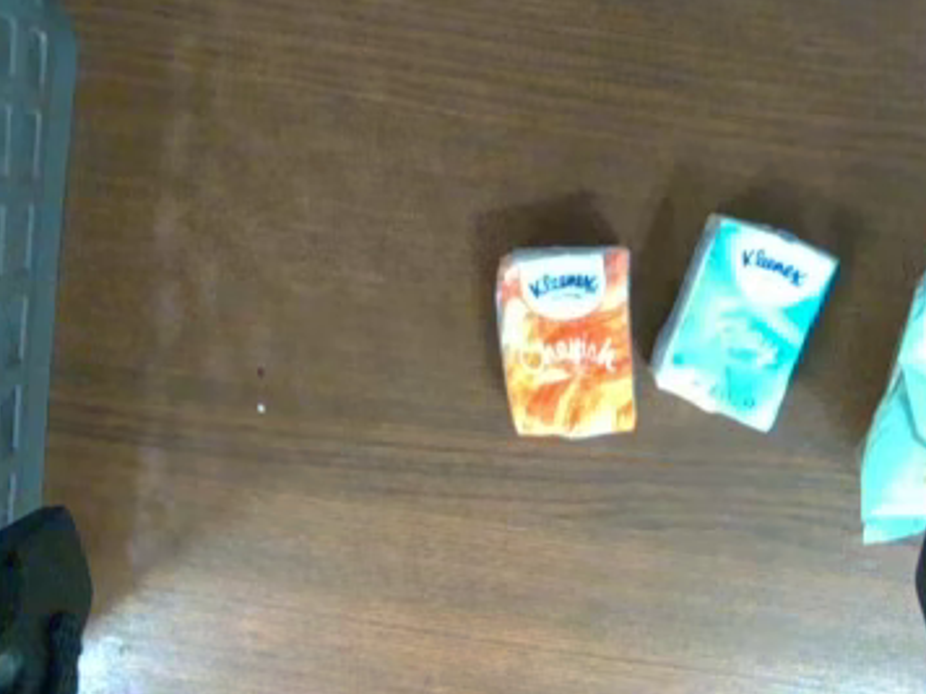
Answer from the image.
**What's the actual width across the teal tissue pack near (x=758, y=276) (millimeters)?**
53 millimeters

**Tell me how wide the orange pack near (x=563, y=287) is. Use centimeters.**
5.2 centimeters

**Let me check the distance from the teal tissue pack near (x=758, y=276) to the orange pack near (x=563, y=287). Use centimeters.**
7.8 centimeters

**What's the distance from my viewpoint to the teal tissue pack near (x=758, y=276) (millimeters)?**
338 millimeters

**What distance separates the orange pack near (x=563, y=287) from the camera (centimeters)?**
34.5 centimeters

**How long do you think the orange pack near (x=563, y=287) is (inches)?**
3.0 inches

